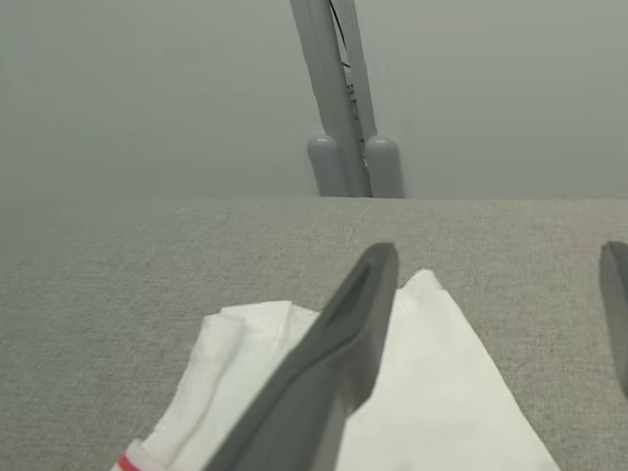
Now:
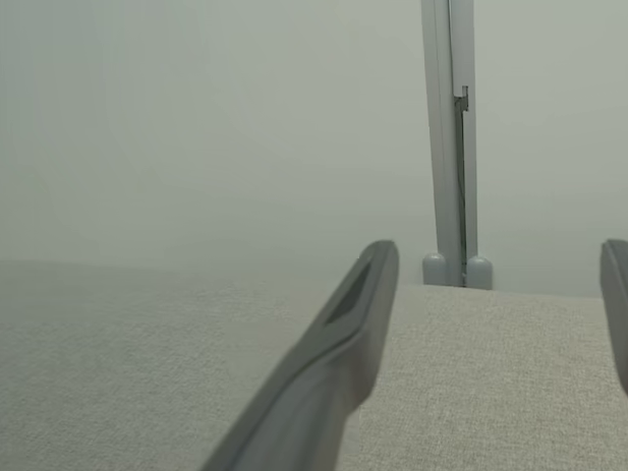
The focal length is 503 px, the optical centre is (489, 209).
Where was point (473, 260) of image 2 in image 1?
[373, 141]
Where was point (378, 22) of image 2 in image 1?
out of view
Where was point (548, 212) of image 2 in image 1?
[462, 72]
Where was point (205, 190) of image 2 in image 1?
out of view
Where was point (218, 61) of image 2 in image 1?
out of view
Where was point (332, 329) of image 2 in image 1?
on the gripper
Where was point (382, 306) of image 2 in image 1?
on the gripper
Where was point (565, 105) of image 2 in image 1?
out of view
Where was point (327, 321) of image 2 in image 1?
on the gripper
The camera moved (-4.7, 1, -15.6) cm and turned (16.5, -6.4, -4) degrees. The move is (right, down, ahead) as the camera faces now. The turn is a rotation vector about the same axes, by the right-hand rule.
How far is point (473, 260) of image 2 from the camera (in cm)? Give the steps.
In image 1: (373, 141)
Lens distortion: small
With the camera's turn undone = (373, 141) rotated by (-16.5, 6.4, 4) degrees = (431, 281)
Parallax in x = 431 - 473 = -42 px
Pixels from centre = 431 - 489 = -58 px
Depth = (focal length * move right - pixels from centre * move ahead) / parallax = (503 * (-4.7) - (-58) * (-15.6)) / (-42) = (-2364.1 - 904.8) / (-42) = -3268.9 / (-42) = 77.8 cm
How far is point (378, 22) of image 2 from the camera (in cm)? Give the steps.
In image 1: out of view, so can't triangulate
Estimated depth ≈ 67.4 cm
